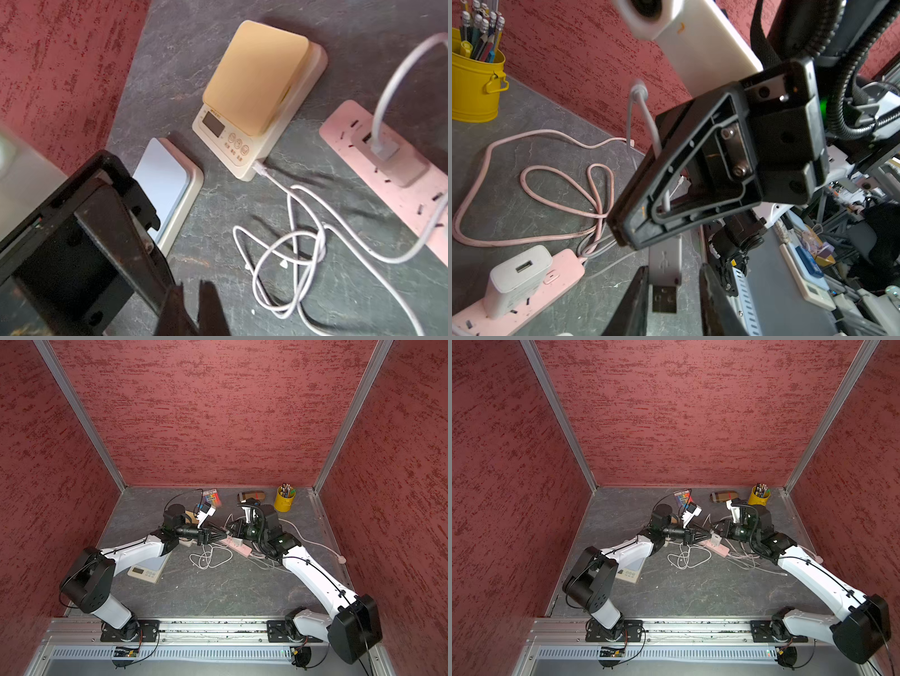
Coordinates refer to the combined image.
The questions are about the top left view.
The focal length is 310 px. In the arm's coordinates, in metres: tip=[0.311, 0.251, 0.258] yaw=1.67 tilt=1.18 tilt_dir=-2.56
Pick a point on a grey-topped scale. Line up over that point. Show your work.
Grey-topped scale: pixel (165, 181)
Where the gripper would land: (415, 310)
Error right in the image ~ -0.271 m
Error up in the image ~ 0.161 m
Image right, in the arm's axes = (cos(yaw), sin(yaw)) = (cos(1.67), sin(1.67)) = (-0.099, 0.995)
Image up, in the arm's axes = (-sin(yaw), cos(yaw)) = (-0.995, -0.099)
Move = error right * image right + error up * image up = -0.271 * (-0.099, 0.995) + 0.161 * (-0.995, -0.099) = (-0.133, -0.286) m
Goal = tip + move = (0.311, 0.251) + (-0.133, -0.286) = (0.178, -0.035) m
Length of the move = sqrt((-0.133)**2 + (-0.286)**2) = 0.315 m
Lined up before moving (within 0.02 m)? 0.315 >= 0.02, so no
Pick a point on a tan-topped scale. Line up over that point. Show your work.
Tan-topped scale: pixel (257, 86)
Where the gripper would land: (415, 310)
Error right in the image ~ -0.091 m
Error up in the image ~ 0.229 m
Image right, in the arm's axes = (cos(yaw), sin(yaw)) = (cos(1.67), sin(1.67)) = (-0.099, 0.995)
Image up, in the arm's axes = (-sin(yaw), cos(yaw)) = (-0.995, -0.099)
Move = error right * image right + error up * image up = -0.091 * (-0.099, 0.995) + 0.229 * (-0.995, -0.099) = (-0.219, -0.113) m
Goal = tip + move = (0.311, 0.251) + (-0.219, -0.113) = (0.092, 0.138) m
Length of the move = sqrt((-0.219)**2 + (-0.113)**2) = 0.246 m
Lined up before moving (within 0.02 m)? 0.246 >= 0.02, so no
